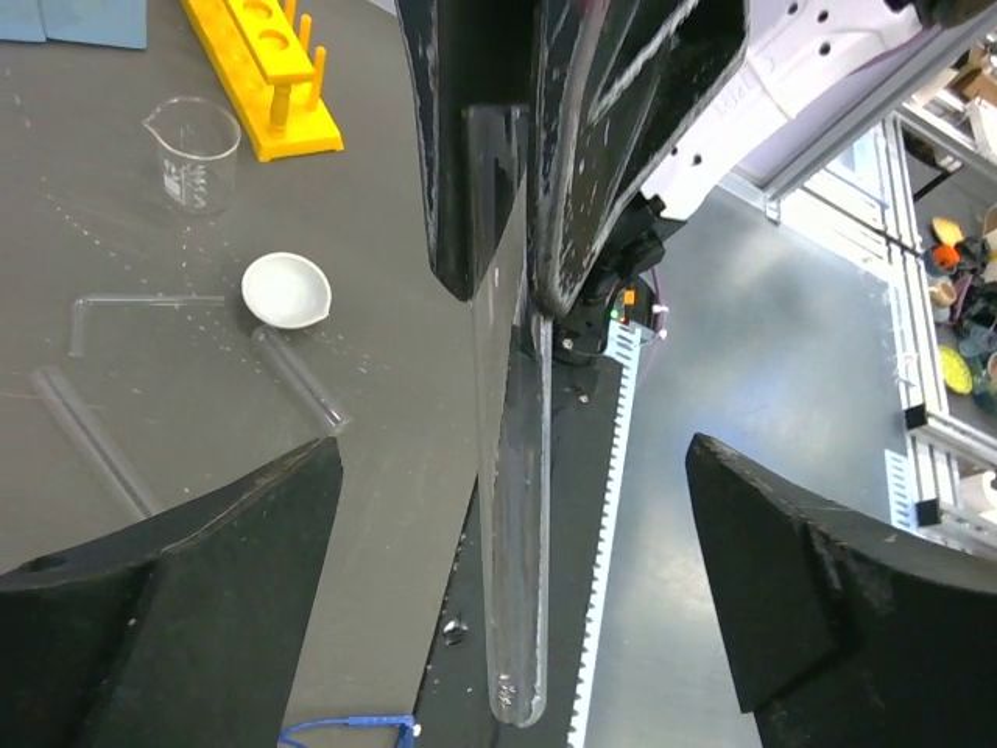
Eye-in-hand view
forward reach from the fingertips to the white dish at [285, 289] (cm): 27
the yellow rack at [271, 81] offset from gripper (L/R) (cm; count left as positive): 18
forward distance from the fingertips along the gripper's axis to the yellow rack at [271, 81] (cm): 38
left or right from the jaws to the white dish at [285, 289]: left
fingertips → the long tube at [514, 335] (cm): 3
